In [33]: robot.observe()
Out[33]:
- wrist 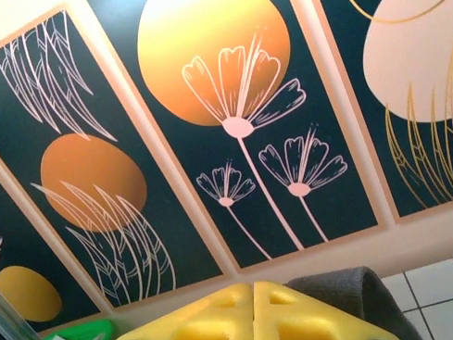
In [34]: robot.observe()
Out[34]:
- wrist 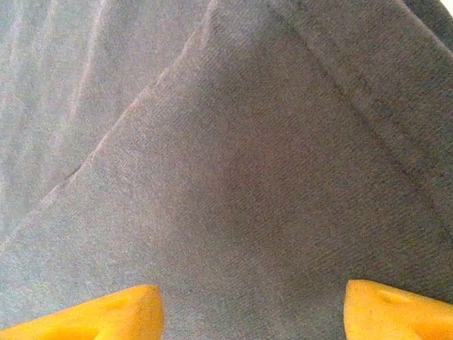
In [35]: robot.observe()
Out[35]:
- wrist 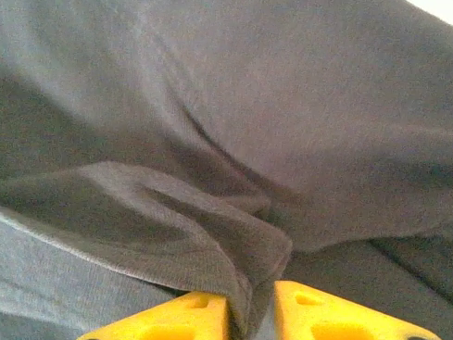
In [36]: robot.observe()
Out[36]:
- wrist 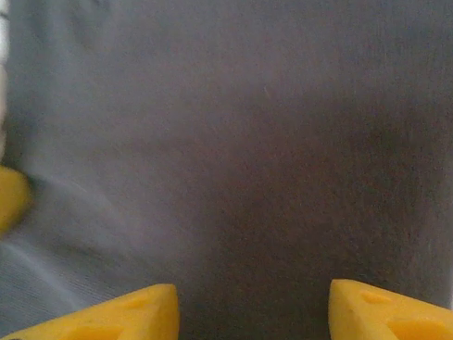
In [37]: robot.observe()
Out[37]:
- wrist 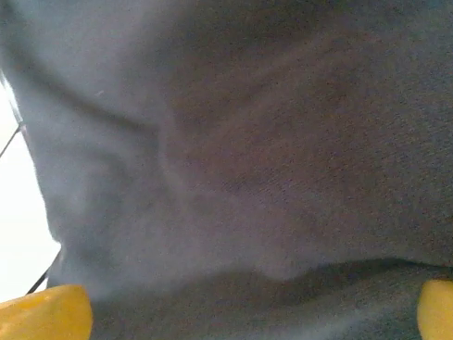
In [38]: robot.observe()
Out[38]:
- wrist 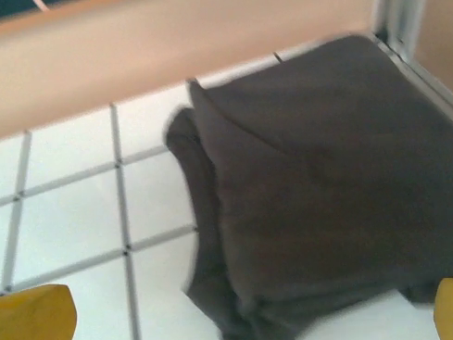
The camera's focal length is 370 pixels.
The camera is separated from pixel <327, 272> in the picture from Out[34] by 10.0 centimetres.
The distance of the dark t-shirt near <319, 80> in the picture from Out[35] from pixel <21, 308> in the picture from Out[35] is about 14.0 centimetres.
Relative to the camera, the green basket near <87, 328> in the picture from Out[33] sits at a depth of 93.2 centimetres.
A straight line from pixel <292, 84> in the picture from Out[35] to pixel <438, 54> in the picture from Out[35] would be 6.6 centimetres long.
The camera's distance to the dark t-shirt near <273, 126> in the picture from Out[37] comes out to 14.5 centimetres.
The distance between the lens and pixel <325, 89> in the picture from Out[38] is 31.4 centimetres.
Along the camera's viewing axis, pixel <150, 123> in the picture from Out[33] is 69.7 centimetres out.
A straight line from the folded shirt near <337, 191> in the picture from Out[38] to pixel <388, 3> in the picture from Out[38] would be 29.5 centimetres long.
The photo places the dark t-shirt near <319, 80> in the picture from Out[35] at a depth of 14.8 centimetres.
